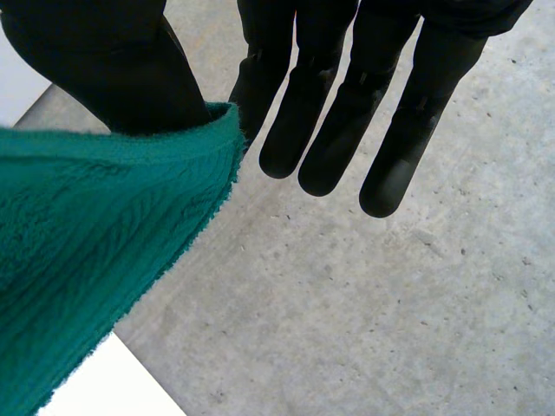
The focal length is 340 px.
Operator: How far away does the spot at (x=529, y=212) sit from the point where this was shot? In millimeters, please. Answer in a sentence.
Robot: The camera's distance to the spot at (x=529, y=212) comes out to 625 mm.
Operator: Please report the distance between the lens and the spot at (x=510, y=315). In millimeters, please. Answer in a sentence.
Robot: The z-distance from the camera to the spot at (x=510, y=315) is 606 mm.
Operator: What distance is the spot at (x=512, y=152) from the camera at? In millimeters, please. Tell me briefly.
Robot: The depth of the spot at (x=512, y=152) is 644 mm.
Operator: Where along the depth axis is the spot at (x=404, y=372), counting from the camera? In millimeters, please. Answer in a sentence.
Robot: Along the camera's viewing axis, the spot at (x=404, y=372) is 622 mm out.
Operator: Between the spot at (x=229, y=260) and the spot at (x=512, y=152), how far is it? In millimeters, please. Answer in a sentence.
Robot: As the crow flies, the spot at (x=512, y=152) to the spot at (x=229, y=260) is 589 mm.
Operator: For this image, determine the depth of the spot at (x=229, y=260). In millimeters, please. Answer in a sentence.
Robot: The camera sees the spot at (x=229, y=260) at a depth of 702 mm.
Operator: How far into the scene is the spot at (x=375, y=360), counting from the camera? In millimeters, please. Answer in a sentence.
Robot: The range from the camera to the spot at (x=375, y=360) is 632 mm.
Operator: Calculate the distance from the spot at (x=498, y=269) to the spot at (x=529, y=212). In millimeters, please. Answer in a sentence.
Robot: The estimated distance from the spot at (x=529, y=212) to the spot at (x=498, y=269) is 120 mm.
